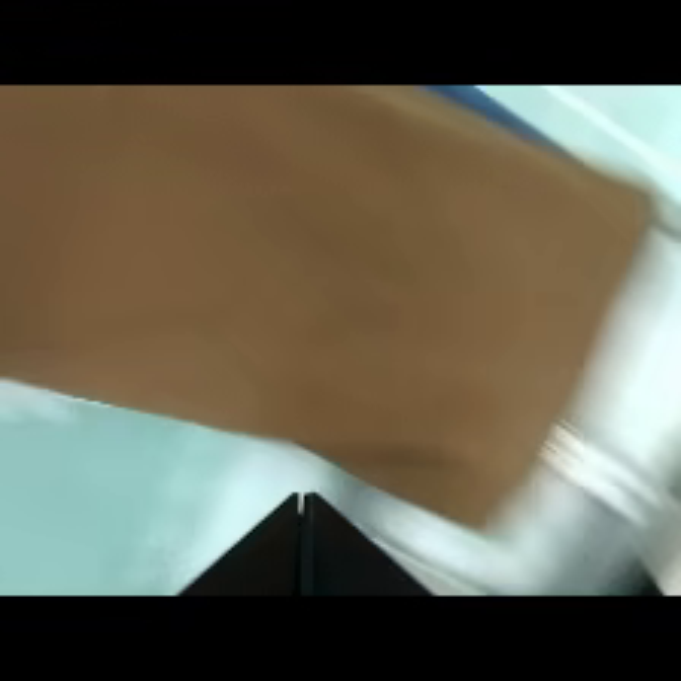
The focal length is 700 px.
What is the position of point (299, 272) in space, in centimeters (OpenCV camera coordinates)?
(0.2, -5.4, 35.4)

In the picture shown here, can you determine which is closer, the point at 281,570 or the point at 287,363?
the point at 281,570

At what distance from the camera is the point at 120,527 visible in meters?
0.418

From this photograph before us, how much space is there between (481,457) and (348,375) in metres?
0.099

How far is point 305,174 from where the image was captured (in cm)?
33.6

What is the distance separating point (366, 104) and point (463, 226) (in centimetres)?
7.7

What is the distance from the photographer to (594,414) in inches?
16.07

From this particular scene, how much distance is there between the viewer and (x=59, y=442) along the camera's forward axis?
0.392 m

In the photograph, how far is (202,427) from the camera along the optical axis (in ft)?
1.297

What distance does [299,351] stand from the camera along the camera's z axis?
0.371m

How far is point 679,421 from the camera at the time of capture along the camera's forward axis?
16.36 inches

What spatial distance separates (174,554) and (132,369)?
0.425 ft

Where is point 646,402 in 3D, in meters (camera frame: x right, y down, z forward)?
(0.204, 0.014, 0.408)

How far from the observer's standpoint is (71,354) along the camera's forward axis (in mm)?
362

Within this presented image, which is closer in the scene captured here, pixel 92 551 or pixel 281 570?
pixel 281 570

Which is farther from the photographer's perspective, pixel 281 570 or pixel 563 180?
pixel 563 180

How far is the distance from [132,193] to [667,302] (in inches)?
11.41

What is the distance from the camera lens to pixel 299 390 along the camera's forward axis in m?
0.380

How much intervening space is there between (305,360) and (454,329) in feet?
0.269

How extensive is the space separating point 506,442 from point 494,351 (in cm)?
5.9

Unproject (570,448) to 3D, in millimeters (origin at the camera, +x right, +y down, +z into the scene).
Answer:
(164, 42, 417)
